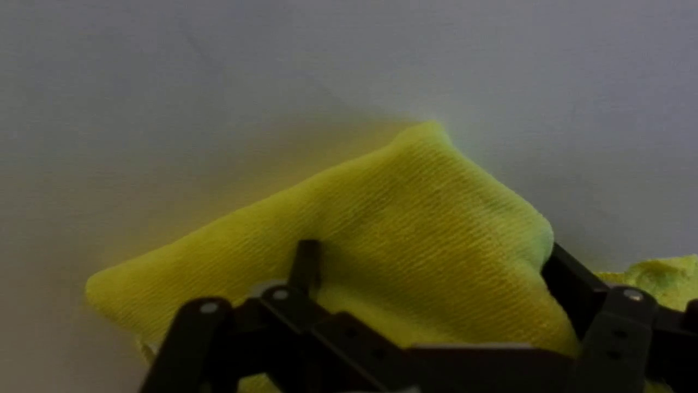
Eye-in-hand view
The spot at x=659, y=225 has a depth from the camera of 6.8 in.
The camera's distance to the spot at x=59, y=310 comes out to 8.6 in.
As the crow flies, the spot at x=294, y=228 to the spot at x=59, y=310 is 6.3 in.
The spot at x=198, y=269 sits 6.4 in from the camera.
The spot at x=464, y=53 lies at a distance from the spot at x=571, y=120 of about 2.0 in.
